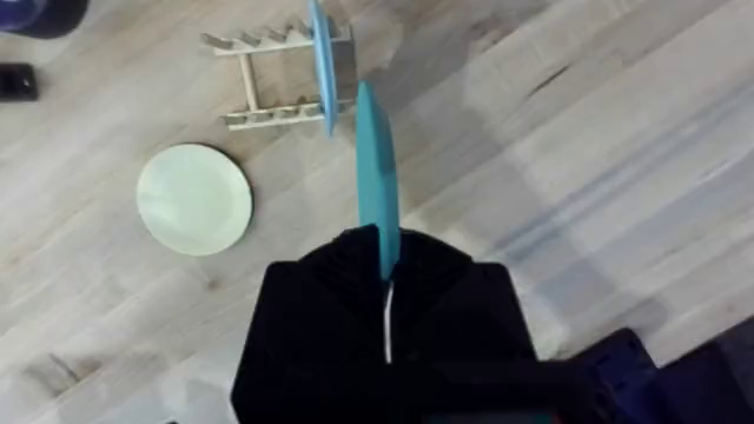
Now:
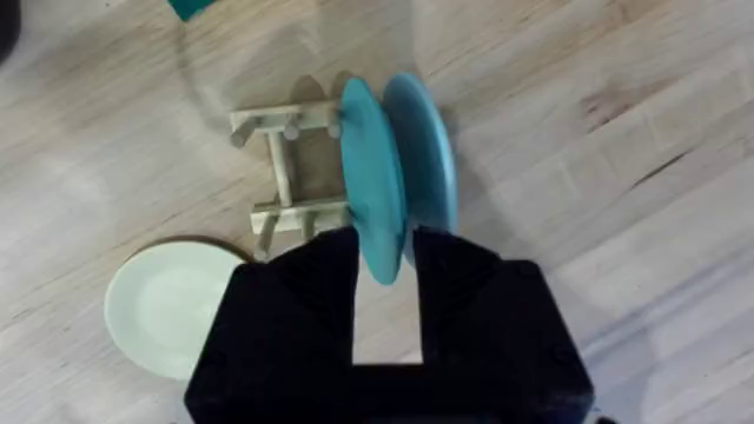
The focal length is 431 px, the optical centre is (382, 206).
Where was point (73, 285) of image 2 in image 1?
[117, 180]
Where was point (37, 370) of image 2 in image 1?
[93, 246]
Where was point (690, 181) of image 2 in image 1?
[579, 90]
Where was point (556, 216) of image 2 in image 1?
[467, 122]
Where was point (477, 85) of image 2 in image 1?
[389, 20]
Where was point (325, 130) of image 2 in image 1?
[281, 59]
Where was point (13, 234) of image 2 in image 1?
[81, 143]
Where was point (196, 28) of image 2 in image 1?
out of view
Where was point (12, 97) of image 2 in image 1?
[83, 47]
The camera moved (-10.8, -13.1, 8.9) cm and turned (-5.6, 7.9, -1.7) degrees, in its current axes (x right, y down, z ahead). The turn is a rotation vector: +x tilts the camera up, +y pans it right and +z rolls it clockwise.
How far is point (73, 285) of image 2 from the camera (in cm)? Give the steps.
Same point in image 1: (117, 180)
Lens distortion: small
Corrected for the turn = (117, 180) rotated by (5.6, -7.9, 1.7) degrees = (24, 123)
Parallax in y = 123 - 285 = -162 px
Pixels from centre = 123 - 206 = -83 px
Depth = (focal length * move down - pixels from centre * move ahead) / parallax = (431 * (-13.1) - (-83) * 8.9) / (-162) = (-5646.1 - (-738.7)) / (-162) = -4907.4 / (-162) = 30.3 cm
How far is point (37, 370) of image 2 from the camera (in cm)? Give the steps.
Same point in image 1: (93, 246)
Lens distortion: small
Corrected for the turn = (93, 246) rotated by (5.6, -7.9, 1.7) degrees = (-2, 195)
Parallax in y = 195 - 370 = -175 px
Pixels from centre = 195 - 206 = -11 px
Depth = (focal length * move down - pixels from centre * move ahead) / parallax = (431 * (-13.1) - (-11) * 8.9) / (-175) = (-5646.1 - (-97.9)) / (-175) = -5548.2 / (-175) = 31.7 cm
